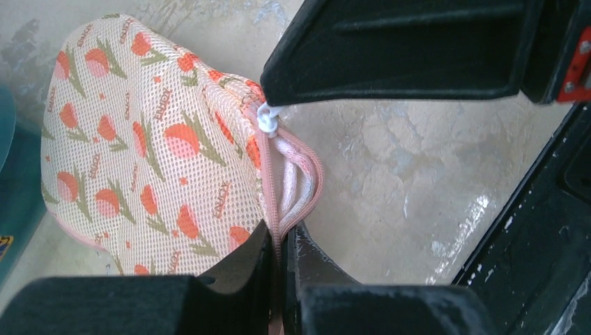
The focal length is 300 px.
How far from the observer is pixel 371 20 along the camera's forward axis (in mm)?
87

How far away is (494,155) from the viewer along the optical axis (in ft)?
0.812

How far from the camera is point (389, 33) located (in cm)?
9.0

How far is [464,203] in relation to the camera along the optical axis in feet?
0.800

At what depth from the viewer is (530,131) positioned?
0.811 ft

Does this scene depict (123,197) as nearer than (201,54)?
Yes

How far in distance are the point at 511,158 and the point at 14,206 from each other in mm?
431

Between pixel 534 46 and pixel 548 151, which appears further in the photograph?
pixel 548 151

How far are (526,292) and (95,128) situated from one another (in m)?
0.359

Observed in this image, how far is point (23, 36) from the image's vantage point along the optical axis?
1.135ft

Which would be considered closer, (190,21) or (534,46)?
(534,46)

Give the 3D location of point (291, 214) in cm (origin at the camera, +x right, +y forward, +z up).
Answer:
(-0.3, 12.6, -1.8)

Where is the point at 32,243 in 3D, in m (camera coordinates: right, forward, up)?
(-0.263, 0.291, -0.072)

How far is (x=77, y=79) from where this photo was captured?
0.803ft

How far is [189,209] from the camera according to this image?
190mm

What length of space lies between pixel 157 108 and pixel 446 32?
0.185 metres

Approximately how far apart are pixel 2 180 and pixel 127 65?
143 mm

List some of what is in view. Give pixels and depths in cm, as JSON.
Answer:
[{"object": "tulip-print bag", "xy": [153, 139], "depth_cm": 20.3}]
